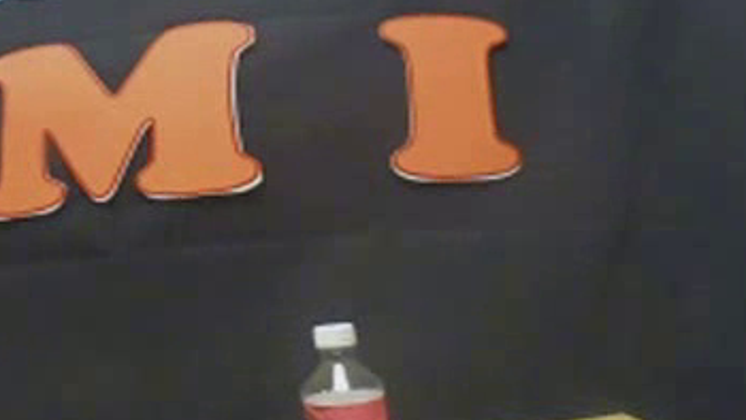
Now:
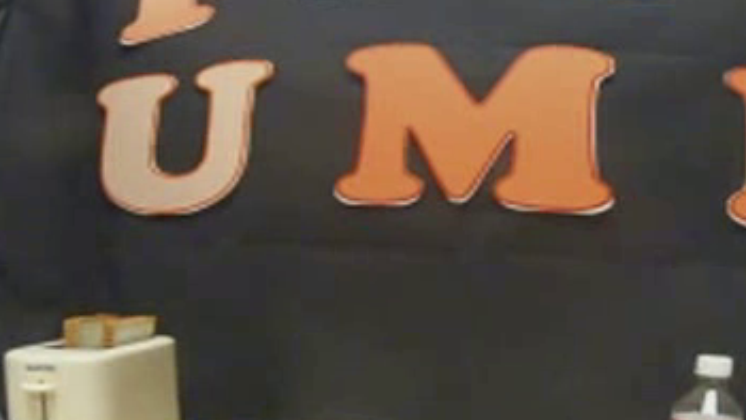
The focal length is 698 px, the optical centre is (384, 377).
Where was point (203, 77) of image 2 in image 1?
out of view
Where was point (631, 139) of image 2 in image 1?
[279, 108]
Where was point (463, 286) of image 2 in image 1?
[118, 289]
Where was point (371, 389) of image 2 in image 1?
[49, 411]
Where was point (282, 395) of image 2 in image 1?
out of view
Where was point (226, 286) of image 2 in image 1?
out of view
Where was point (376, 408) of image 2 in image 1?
out of view
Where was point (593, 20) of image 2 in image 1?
out of view
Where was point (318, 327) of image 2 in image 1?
out of view
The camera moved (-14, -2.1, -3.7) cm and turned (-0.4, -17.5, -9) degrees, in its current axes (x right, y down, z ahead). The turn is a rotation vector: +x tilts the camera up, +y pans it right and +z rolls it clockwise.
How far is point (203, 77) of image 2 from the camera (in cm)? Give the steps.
Match in image 1: out of view, so can't triangulate
Estimated depth ≈ 88.2 cm
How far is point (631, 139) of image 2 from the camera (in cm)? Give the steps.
Match in image 1: (279, 108)
Lens distortion: too large to triangulate
Estimated depth ≈ 76.6 cm
